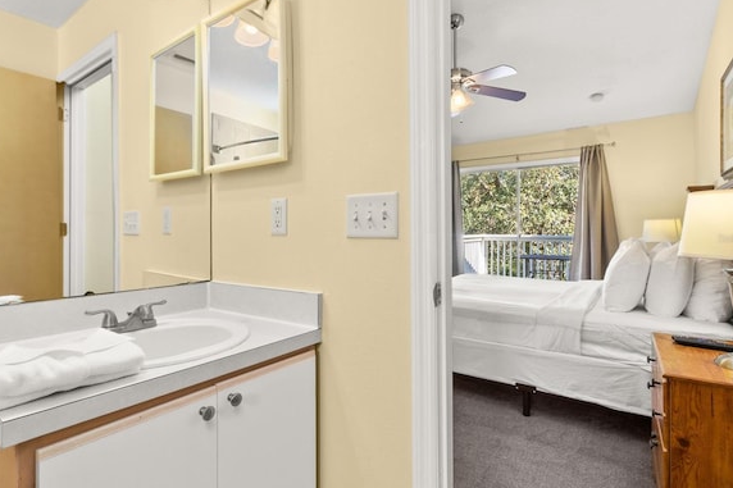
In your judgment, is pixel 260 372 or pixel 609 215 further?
pixel 609 215

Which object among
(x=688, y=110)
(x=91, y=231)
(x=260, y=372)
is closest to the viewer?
(x=260, y=372)

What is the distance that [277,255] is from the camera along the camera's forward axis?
1281 millimetres

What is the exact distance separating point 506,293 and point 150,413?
2741 mm

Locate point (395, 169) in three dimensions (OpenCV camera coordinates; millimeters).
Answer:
(74, -194, 1046)

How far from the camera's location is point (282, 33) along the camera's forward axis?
1.21 m

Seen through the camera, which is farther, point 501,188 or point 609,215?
point 501,188

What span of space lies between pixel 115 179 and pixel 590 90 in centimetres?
422

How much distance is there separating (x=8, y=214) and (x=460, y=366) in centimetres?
237

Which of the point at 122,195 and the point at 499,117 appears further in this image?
the point at 499,117

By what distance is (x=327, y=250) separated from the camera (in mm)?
1169

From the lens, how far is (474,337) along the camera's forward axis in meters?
2.58

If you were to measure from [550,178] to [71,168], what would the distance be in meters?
5.67

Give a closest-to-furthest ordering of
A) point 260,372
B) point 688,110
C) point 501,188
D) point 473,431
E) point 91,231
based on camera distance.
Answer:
point 260,372 < point 91,231 < point 473,431 < point 688,110 < point 501,188

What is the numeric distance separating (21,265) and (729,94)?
3541 millimetres

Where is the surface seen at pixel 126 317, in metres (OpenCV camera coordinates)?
(-0.76, 0.23, 1.25)

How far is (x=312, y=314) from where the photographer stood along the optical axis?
1.19 m

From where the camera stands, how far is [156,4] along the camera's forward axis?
1.41 meters

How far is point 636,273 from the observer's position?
232cm

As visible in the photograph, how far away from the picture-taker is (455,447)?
6.73 feet

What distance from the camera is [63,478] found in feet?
2.20

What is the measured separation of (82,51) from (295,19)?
2.21 feet

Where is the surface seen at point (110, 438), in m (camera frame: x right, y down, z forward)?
(-0.47, 0.36, 0.73)
